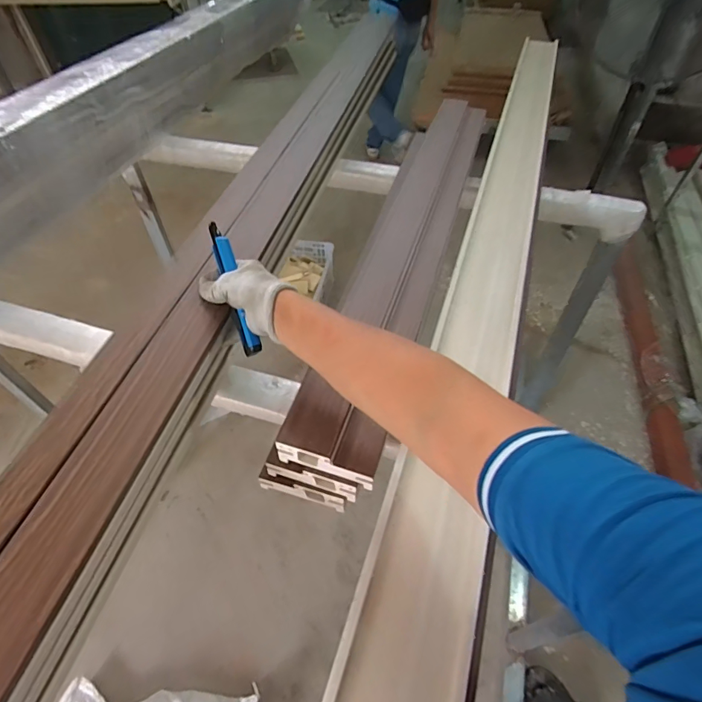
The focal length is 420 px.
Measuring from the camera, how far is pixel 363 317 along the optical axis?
0.52m

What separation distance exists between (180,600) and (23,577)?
1.17 metres

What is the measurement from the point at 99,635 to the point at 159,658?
0.579 ft

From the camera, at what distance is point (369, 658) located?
0.35 metres

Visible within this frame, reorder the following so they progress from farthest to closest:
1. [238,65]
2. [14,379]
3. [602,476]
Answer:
[238,65]
[14,379]
[602,476]

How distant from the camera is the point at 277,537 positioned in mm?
1374

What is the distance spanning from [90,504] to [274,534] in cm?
113.9

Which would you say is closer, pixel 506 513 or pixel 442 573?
pixel 506 513

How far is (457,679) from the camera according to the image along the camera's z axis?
1.088ft

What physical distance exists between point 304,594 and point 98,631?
57.5cm

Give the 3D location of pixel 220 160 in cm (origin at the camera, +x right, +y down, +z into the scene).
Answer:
(-33.6, -49.0, 108.7)

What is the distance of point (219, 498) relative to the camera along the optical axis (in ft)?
4.78

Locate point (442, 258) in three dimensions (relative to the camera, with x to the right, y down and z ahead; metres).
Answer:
(0.135, -0.137, 0.630)

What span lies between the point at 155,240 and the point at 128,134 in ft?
1.39

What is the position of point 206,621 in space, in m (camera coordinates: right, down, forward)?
(-0.429, 0.804, 1.261)

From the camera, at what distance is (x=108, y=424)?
387 mm

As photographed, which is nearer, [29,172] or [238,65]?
[29,172]

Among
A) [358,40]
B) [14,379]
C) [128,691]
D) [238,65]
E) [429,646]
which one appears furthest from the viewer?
[358,40]

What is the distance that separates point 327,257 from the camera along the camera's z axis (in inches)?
83.46

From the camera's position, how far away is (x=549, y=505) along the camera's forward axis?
219mm

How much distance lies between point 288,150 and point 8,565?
660 millimetres

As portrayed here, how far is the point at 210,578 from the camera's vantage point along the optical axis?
4.340ft
